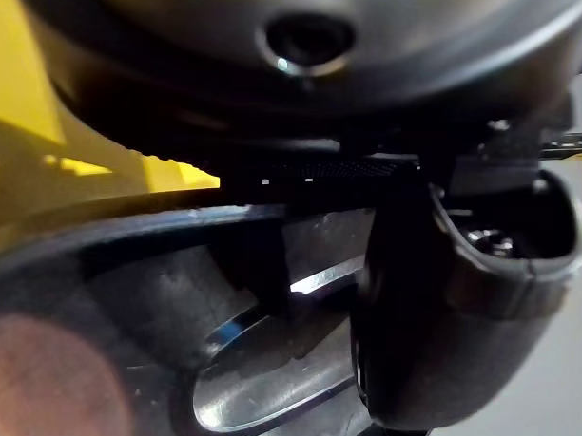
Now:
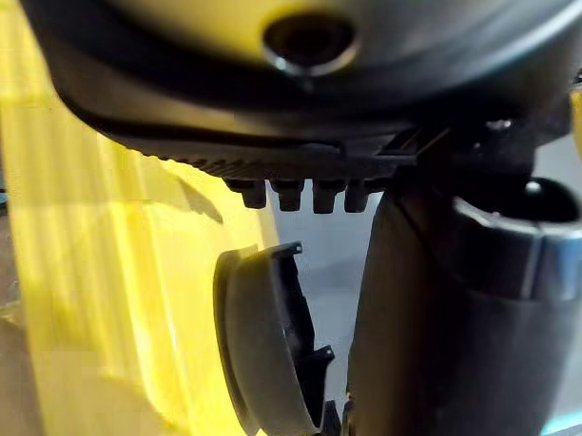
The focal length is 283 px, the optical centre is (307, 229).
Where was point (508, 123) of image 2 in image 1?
on the gripper
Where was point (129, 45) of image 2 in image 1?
on the gripper
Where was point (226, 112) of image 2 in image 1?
moved
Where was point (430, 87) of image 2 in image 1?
on the gripper
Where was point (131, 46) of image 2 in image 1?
on the gripper
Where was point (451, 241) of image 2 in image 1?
on the gripper
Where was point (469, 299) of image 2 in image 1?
on the gripper
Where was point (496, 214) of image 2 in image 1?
on the gripper
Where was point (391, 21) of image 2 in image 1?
on the gripper
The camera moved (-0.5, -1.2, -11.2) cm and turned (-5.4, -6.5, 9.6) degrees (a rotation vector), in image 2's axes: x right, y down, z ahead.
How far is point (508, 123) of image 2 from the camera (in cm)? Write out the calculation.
Same point in image 1: it moves with the camera, so can't triangulate
Estimated depth: about 5.2 cm
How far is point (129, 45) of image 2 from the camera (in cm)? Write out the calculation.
Same point in image 1: it moves with the camera, so can't triangulate
Estimated depth: about 4.2 cm
